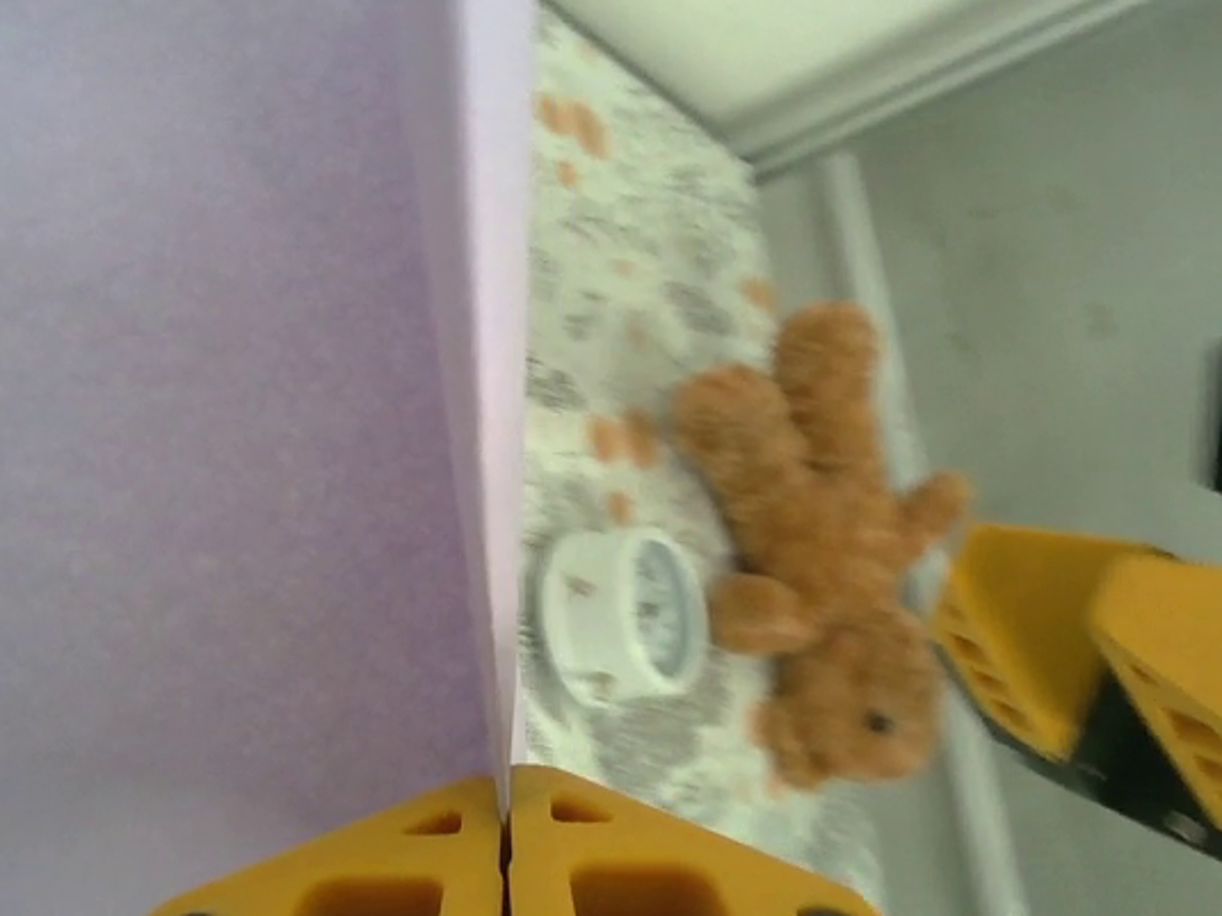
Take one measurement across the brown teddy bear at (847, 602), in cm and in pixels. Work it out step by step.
Physical size ≈ 29.8 cm
Edge pixels: (794, 316), (881, 778)
Size in the image = √((881 - 794)² + (778 - 316)²) = 470 px
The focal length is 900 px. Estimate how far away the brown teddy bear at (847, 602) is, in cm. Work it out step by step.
Depth = focal length · physical size / size in the image = 900 · 29.8 / 470 = 57.1 cm
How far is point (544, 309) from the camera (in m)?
0.490
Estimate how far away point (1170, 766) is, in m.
0.208
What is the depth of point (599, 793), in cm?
8.4
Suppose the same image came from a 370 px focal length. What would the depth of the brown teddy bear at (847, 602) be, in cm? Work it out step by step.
Depth = focal length · physical size / size in the image = 370 · 29.8 / 470 = 23.5 cm
